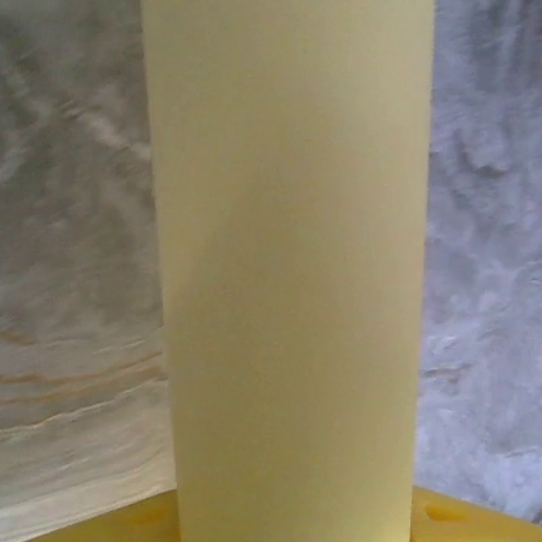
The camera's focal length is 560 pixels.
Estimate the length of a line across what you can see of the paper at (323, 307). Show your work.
True size ≈ 2.6 cm
Edge pixels: (163, 307), (421, 307)
Apparent size = 421 - 163 = 258 px
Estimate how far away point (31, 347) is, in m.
0.09
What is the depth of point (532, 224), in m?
0.22
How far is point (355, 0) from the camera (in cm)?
4.5
